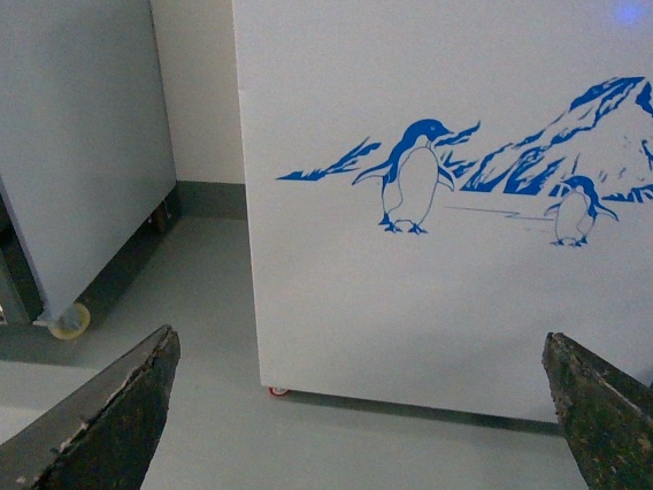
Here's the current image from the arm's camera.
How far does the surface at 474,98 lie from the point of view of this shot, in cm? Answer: 41.5
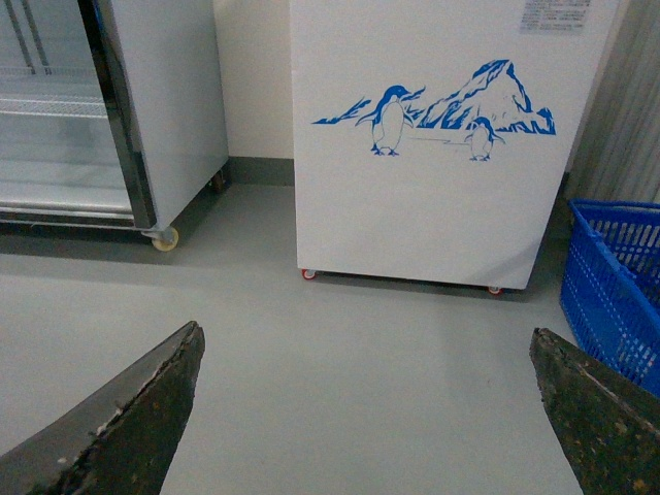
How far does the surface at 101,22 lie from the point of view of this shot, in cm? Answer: 73.7
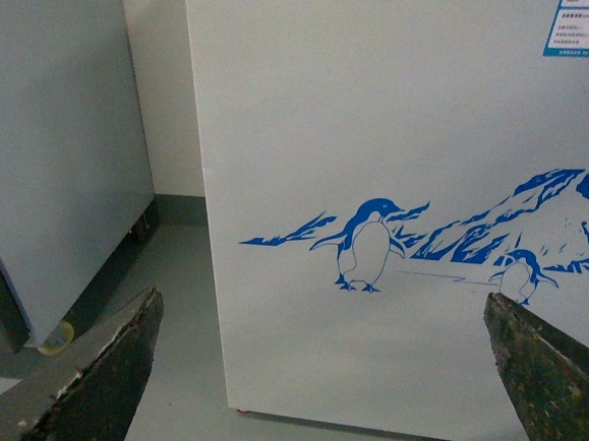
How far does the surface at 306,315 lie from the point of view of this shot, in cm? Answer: 50.7
